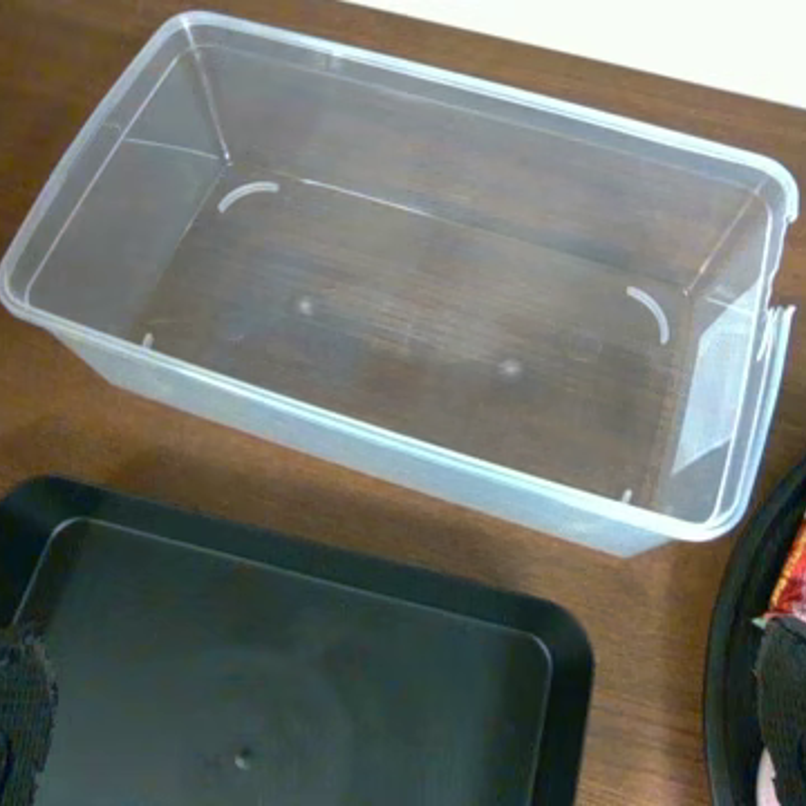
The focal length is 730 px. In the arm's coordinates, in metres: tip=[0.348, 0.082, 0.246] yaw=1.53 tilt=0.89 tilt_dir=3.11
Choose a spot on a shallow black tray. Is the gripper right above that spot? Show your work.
Shallow black tray: pixel (289, 670)
Going straight down, the gripper lands at: (407, 716)
Offset right in the image ≈ -0.054 m
Offset up in the image ≈ 0.019 m
Image right, in the arm's axes = (cos(yaw), sin(yaw)) = (cos(1.53), sin(1.53)) = (0.041, 0.999)
Image up, in the arm's axes = (-sin(yaw), cos(yaw)) = (-0.999, 0.041)
Move = offset right * image right + offset up * image up = -0.054 * (0.041, 0.999) + 0.019 * (-0.999, 0.041) = (-0.021, -0.053) m
New position = tip + move = (0.348, 0.082) + (-0.021, -0.053) = (0.327, 0.029) m
Distance to move = sqrt((-0.021)^2 + (-0.053)^2) = 0.057 m
Lined up (within 0.02 m)? 0.057 >= 0.02, so no
